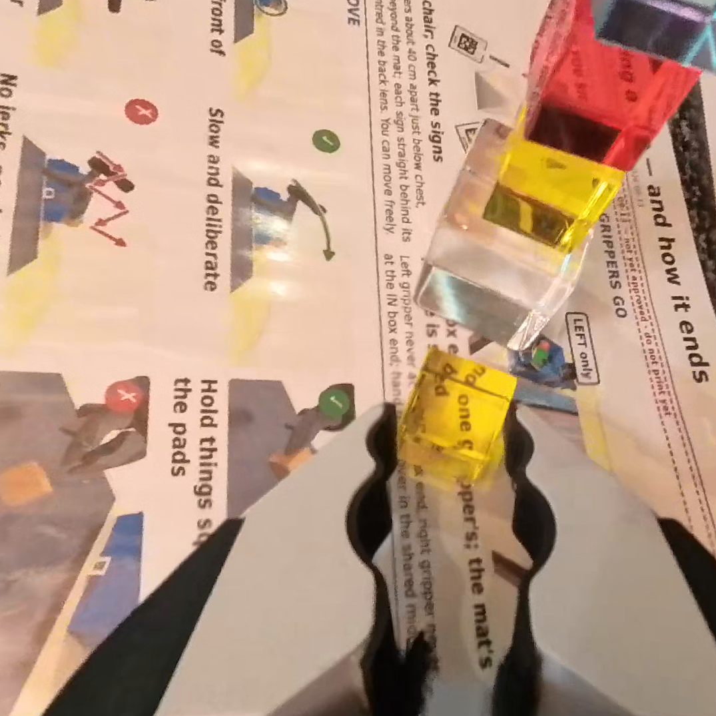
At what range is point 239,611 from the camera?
2.96 inches

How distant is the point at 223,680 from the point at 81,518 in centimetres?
8.7

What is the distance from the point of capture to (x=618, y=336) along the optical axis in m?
0.17

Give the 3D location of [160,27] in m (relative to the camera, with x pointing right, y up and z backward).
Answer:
(-0.056, 0.095, -0.203)

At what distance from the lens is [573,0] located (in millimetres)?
95

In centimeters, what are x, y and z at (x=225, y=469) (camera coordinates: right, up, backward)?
(-3.3, -3.1, -14.5)

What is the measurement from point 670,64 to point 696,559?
7.9cm

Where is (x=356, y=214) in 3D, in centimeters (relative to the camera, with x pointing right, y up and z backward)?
(0.2, 4.1, -18.3)

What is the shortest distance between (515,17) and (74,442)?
21.5 cm

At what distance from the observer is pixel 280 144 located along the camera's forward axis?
0.19m

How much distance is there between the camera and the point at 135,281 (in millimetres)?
165

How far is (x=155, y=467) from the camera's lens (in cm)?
14.4

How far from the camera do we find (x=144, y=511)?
0.14 metres

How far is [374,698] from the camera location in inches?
2.55

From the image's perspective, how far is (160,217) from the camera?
0.573ft
